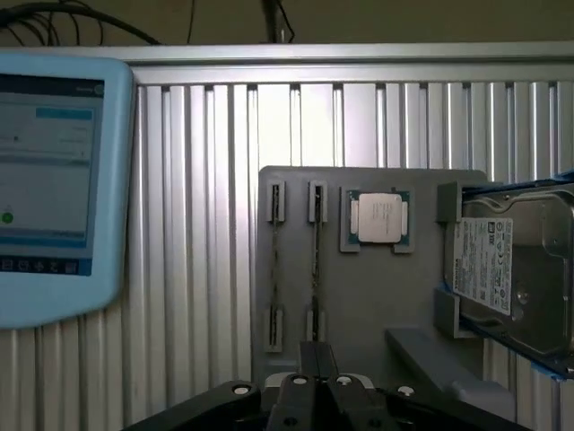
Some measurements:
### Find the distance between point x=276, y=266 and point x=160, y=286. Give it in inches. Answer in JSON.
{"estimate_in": 4.3}

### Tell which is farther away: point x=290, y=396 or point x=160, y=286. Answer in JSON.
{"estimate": "point x=160, y=286"}

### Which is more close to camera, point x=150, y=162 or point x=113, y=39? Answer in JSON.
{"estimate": "point x=150, y=162"}

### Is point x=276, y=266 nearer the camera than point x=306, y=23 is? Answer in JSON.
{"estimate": true}

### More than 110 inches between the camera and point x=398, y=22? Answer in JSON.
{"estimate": false}

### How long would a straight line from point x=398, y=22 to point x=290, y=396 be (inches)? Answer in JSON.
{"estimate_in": 50.9}

